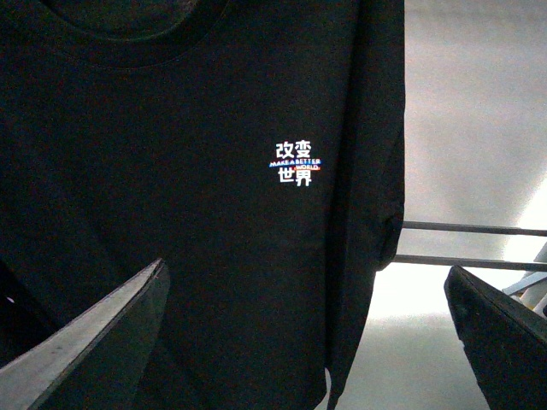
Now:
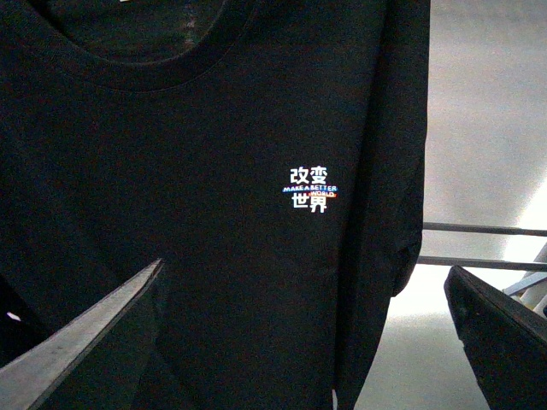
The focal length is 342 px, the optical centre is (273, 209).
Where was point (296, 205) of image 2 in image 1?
[282, 179]
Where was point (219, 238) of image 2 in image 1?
[210, 214]
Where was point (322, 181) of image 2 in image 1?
[306, 155]
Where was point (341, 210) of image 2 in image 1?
[325, 182]
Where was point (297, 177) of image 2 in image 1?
[283, 151]
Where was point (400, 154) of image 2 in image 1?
[379, 125]
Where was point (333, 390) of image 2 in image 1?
[326, 369]
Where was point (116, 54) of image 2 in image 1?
[107, 32]
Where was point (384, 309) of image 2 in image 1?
[370, 280]
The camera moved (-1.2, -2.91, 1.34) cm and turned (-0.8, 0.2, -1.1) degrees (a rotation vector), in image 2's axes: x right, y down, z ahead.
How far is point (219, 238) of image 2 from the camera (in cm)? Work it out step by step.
Match in image 1: (210, 214)
Lens distortion: small
With the camera's turn undone = (210, 214) rotated by (0.8, -0.2, 1.1) degrees = (209, 208)
Shift in y = 208 − 238 = -30 px
Pixels from centre = 208 − 209 = -1 px
Depth = (focal length × move down − pixels from centre × move ahead) / shift = (342 × (-2.91) − (-1) × 1.34) / (-30) = (-995.22 − (-1.34)) / (-30) = -993.88 / (-30) = 33.1 cm
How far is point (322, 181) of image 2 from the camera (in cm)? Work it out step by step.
Match in image 1: (306, 155)
Lens distortion: small
With the camera's turn undone = (306, 155) rotated by (0.8, -0.2, 1.1) degrees = (306, 151)
Shift in y = 151 − 181 = -30 px
Pixels from centre = 151 − 209 = -58 px
Depth = (focal length × move down − pixels from centre × move ahead) / shift = (342 × (-2.91) − (-58) × 1.34) / (-30) = (-995.22 − (-77.72)) / (-30) = -917.5 / (-30) = 30.6 cm
